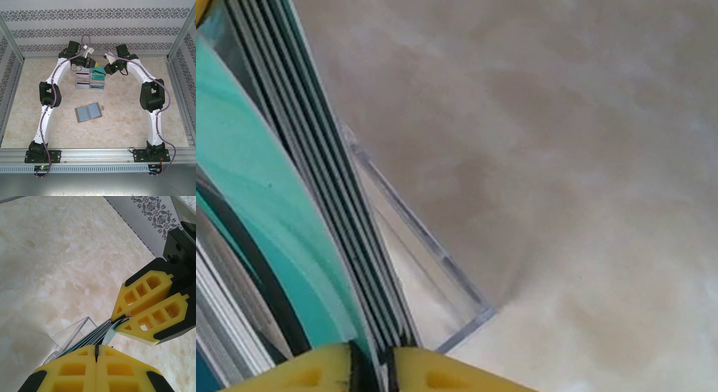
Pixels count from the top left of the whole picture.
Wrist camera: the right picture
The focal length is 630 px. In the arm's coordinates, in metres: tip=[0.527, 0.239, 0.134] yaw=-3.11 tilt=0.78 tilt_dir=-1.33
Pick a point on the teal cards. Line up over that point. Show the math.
Teal cards: pixel (262, 183)
Where the gripper would land: (450, 358)
Gap right in the picture ≈ -0.014 m
Gap up in the picture ≈ 0.027 m
Picture right, in the arm's axes = (cos(yaw), sin(yaw)) = (cos(-3.11), sin(-3.11)) = (-1.000, -0.032)
Picture up, in the arm's axes = (-sin(yaw), cos(yaw)) = (0.032, -1.000)
Move = gap right × picture right + gap up × picture up = -0.014 × (-1.000, -0.032) + 0.027 × (0.032, -1.000) = (0.015, -0.027) m
New position = tip + move = (0.527, 0.239) + (0.015, -0.027) = (0.542, 0.212) m
Distance to move = √(0.015² + (-0.027)²) = 0.031 m
Lined up to begin with (within 0.02 m)? 0.031 ≥ 0.02, so no
